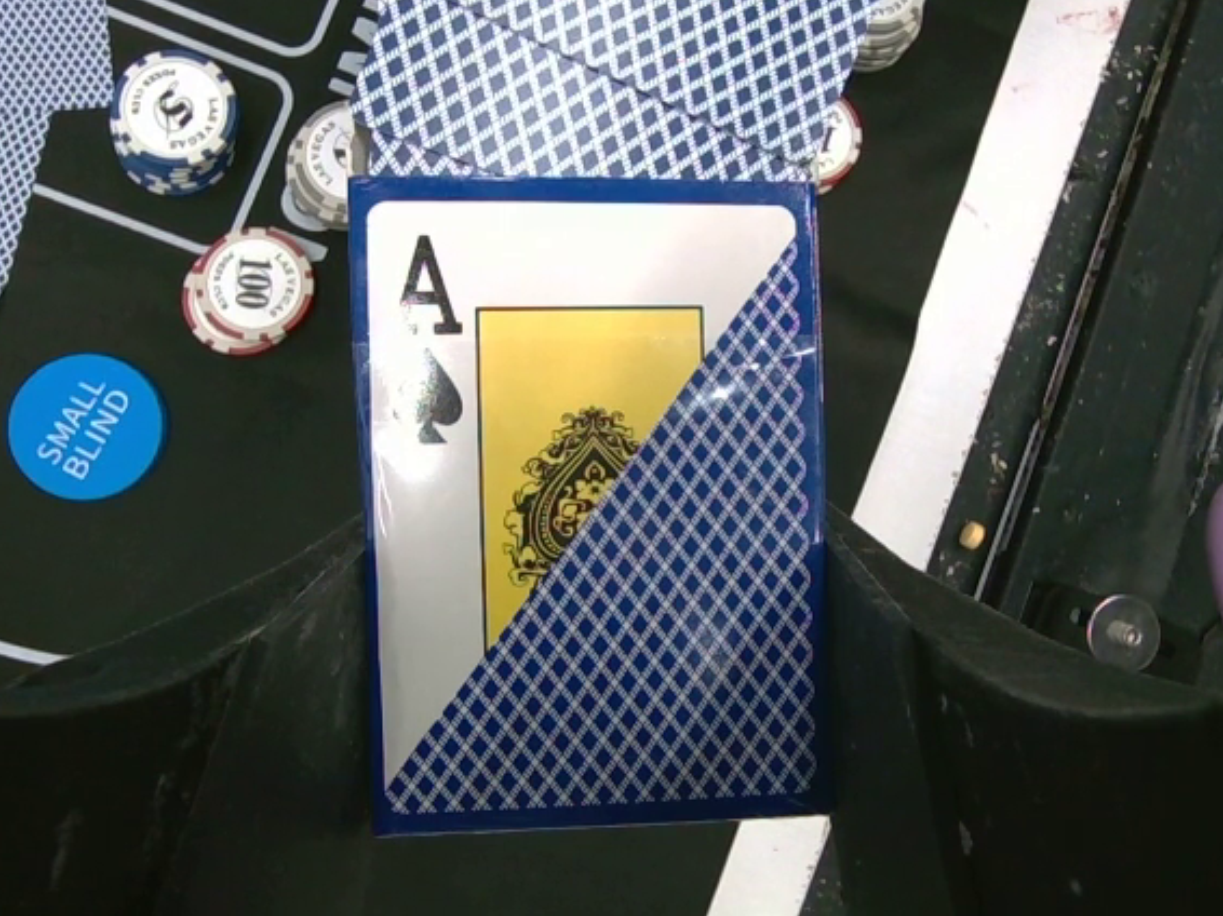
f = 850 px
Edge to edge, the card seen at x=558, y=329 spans 5.9 cm.
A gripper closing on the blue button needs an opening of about 5.1 cm.
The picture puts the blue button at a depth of 28.9 cm.
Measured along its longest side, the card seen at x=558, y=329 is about 8.6 cm.
